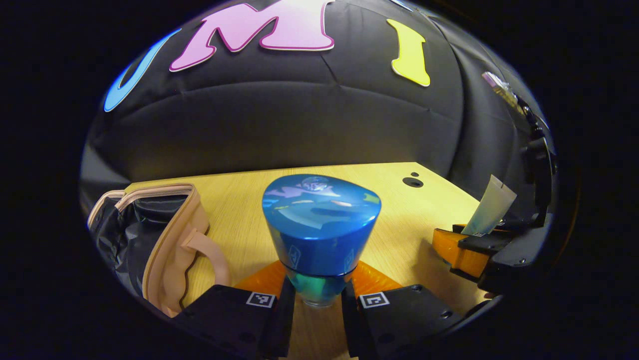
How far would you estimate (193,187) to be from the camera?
0.160 meters

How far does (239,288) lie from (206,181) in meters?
0.354

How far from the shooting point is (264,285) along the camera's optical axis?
0.269 ft

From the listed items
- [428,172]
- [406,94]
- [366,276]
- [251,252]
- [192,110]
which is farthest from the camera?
[428,172]

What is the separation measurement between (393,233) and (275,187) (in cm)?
20.8

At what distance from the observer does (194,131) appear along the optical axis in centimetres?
26.9

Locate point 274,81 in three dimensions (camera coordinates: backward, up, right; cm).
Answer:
(-24.5, 22.7, -8.6)

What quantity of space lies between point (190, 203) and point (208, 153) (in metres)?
0.241

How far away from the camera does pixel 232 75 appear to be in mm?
213

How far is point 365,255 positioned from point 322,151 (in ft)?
0.903

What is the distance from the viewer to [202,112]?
9.73 inches

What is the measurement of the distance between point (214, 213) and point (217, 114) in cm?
22.9

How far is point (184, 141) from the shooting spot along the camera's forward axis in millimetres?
277

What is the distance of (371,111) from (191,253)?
435 mm

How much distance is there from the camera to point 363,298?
0.064m

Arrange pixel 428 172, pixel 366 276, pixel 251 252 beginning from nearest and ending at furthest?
1. pixel 366 276
2. pixel 251 252
3. pixel 428 172

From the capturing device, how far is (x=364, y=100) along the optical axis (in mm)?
300

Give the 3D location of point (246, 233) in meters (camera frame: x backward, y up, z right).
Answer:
(-0.203, -0.082, -0.103)

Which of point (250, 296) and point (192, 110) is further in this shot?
point (192, 110)

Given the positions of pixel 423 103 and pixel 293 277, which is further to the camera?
pixel 423 103

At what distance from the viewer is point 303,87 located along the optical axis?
265 mm

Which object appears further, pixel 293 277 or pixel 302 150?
pixel 302 150

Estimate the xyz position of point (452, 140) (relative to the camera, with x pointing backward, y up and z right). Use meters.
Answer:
(-0.386, 0.166, 0.458)
